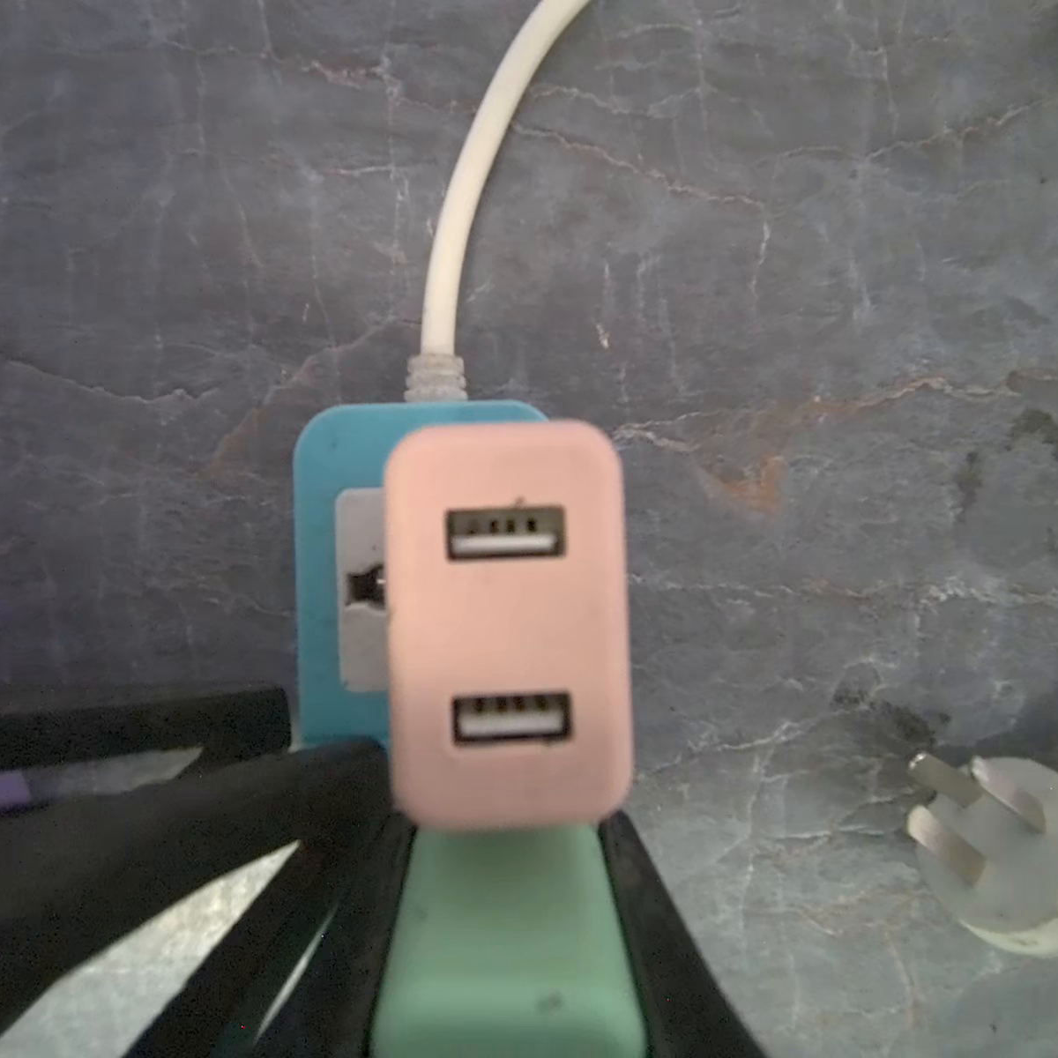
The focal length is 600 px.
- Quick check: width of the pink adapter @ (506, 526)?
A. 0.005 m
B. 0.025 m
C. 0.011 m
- B
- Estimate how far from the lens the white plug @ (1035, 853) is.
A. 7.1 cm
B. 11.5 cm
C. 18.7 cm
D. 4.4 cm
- B
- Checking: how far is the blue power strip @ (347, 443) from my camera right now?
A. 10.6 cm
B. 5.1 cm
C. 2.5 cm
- A
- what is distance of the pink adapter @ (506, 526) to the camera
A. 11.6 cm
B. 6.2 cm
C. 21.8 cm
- B
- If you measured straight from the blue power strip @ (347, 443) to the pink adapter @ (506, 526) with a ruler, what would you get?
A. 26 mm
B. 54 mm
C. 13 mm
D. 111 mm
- B
